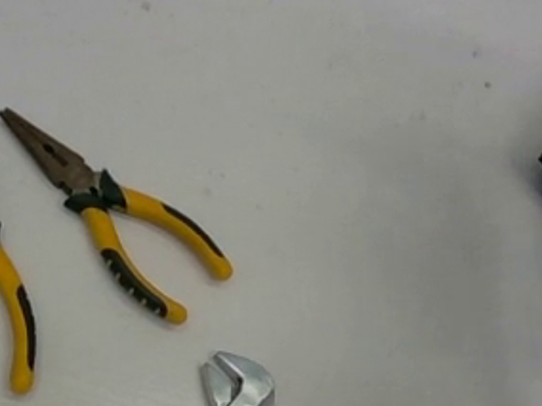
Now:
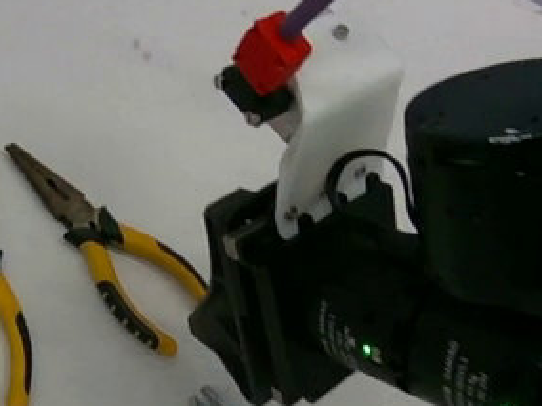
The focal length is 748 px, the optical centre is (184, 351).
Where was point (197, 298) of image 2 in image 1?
[206, 261]
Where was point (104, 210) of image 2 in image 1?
[105, 174]
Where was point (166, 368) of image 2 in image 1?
[176, 336]
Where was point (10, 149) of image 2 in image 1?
[4, 115]
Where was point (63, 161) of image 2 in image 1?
[61, 123]
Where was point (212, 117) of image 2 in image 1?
[218, 65]
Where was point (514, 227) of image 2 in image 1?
moved
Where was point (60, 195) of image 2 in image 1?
[58, 160]
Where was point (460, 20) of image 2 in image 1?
out of view
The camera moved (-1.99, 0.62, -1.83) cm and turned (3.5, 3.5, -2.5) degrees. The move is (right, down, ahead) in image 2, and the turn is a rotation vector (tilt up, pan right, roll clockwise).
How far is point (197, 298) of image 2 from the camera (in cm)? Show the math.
Same point in image 1: (206, 261)
Lens distortion: small
With the camera's turn undone = (206, 261) rotated by (-3.5, -3.5, 2.5) degrees = (163, 307)
Parallax in x = 163 - 197 = -34 px
Pixels from centre = 163 - 184 = -21 px
Depth = (focal length · move right - pixels from centre · move ahead) / parallax = (748 · (-1.99) - (-21) · (-1.83)) / (-34) = (-1488.52 - 38.43) / (-34) = -1526.95 / (-34) = 44.9 cm
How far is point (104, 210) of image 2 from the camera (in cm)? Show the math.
Same point in image 1: (105, 174)
Lens distortion: small
With the camera's turn undone = (105, 174) rotated by (-3.5, -3.5, 2.5) degrees = (67, 216)
Parallax in x = 67 - 104 = -37 px
Pixels from centre = 67 - 184 = -117 px
Depth = (focal length · move right - pixels from centre · move ahead) / parallax = (748 · (-1.99) - (-117) · (-1.83)) / (-37) = (-1488.52 - 214.11) / (-37) = -1702.63 / (-37) = 46.0 cm
